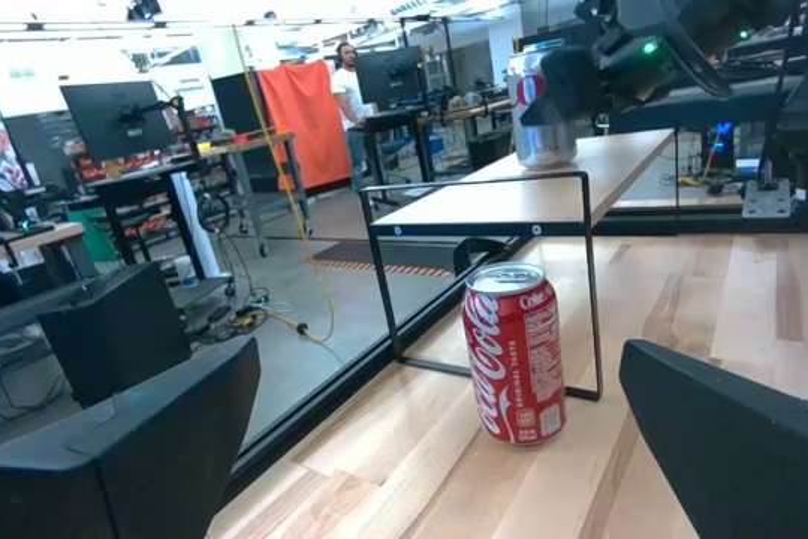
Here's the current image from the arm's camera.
Compared with the red cola can located at (510, 319), does the silver can located at (545, 141) have more room between it and the photo's top edge?
No
In a depth map from this camera where larger values mean farther, would the red cola can located at (510, 319) have a smaller value than the silver can located at (545, 141)?
Yes
A gripper starting at the camera moves straight at a fixed speed. Which of the silver can located at (545, 141) or the red cola can located at (510, 319) takes less time to reach?
The red cola can
